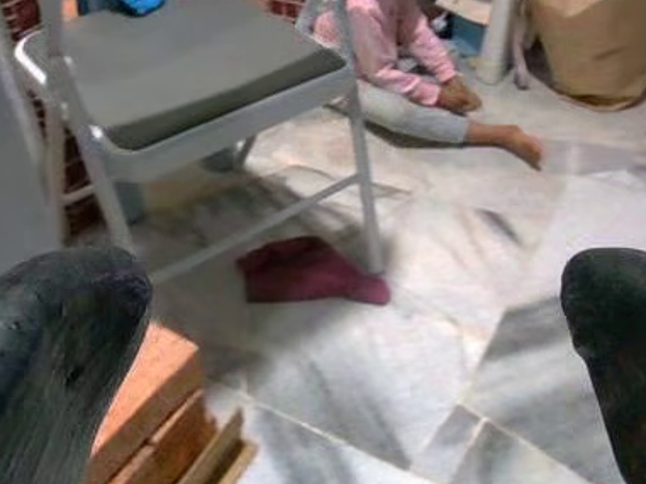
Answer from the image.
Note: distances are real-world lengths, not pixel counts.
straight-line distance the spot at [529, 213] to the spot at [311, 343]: 54.6 centimeters
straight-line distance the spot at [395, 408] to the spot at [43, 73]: 69.5 centimeters
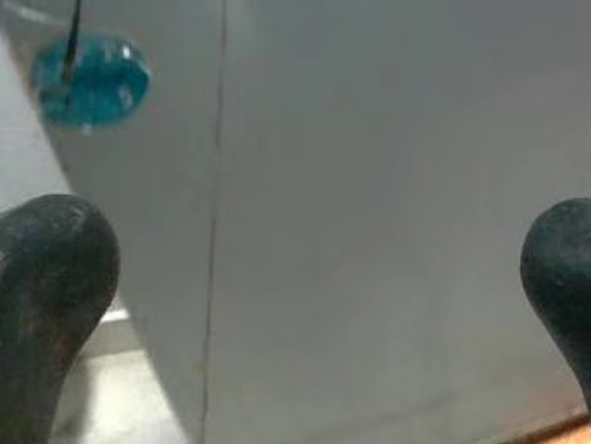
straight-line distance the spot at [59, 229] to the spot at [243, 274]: 50.4 centimeters
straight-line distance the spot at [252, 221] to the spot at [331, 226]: 6.6 centimeters
